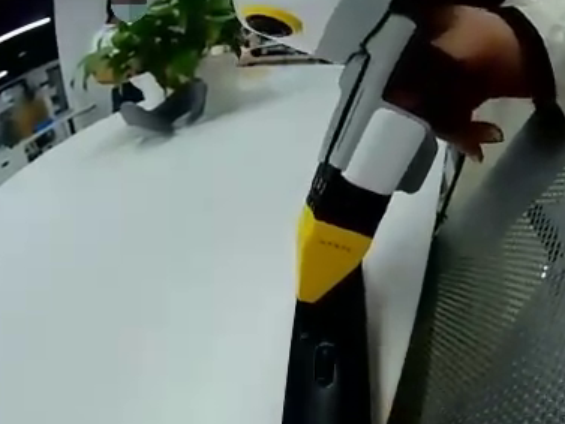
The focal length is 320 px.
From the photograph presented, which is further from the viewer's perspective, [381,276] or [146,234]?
[146,234]

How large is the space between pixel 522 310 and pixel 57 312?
31.1 centimetres

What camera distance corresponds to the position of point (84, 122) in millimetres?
2513

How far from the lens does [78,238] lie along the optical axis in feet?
0.951

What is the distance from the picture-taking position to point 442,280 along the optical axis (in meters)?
0.179

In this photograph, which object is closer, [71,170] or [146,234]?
[146,234]

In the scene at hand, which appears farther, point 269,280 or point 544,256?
point 269,280

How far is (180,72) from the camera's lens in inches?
22.37

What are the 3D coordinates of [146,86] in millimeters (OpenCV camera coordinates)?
(-302, -290, 617)

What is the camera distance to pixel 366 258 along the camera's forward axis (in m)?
0.208

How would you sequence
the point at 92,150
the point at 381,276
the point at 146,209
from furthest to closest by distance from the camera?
the point at 92,150 → the point at 146,209 → the point at 381,276

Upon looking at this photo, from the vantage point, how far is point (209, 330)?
172mm

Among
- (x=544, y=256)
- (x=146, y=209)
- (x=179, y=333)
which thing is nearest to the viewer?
(x=544, y=256)

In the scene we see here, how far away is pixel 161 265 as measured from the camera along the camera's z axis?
0.750ft

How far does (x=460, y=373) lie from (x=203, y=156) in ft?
1.258

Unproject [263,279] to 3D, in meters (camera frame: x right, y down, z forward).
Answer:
(-0.013, 0.043, 0.202)

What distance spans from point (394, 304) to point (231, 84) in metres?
0.604

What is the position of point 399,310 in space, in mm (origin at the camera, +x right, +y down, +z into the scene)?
(67, 55, 166)

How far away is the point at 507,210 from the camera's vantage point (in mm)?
155

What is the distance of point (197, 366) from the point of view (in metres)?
0.151

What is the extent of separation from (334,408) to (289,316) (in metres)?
0.074

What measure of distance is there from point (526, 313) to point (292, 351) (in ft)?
0.363

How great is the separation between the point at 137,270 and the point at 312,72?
1.031m
